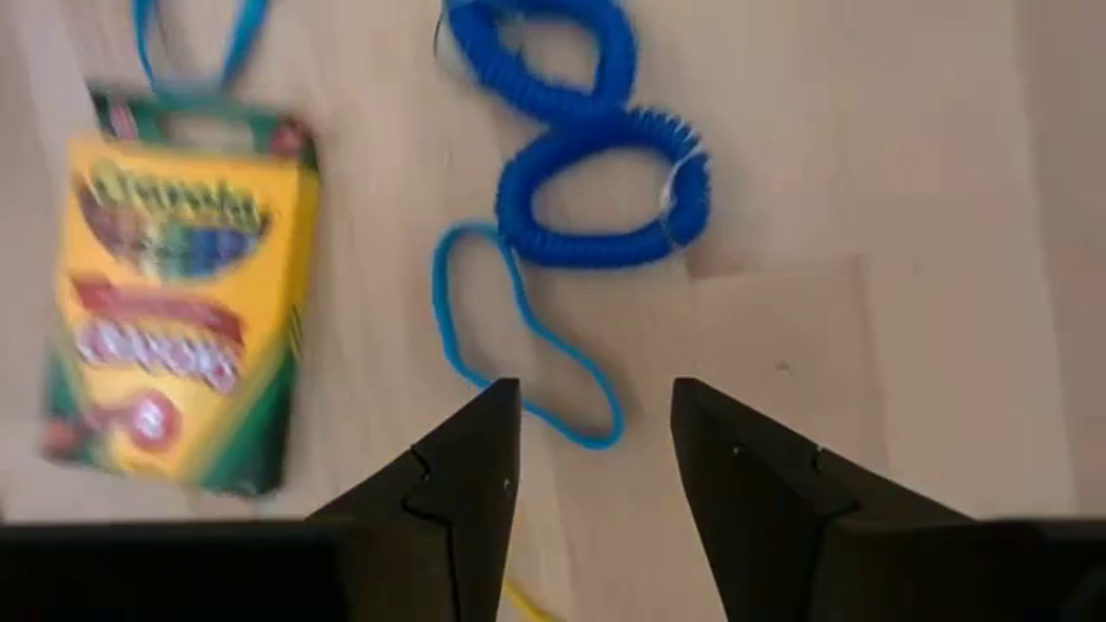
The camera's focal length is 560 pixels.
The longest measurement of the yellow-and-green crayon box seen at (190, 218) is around 11 cm.
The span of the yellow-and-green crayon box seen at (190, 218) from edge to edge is 7 cm.
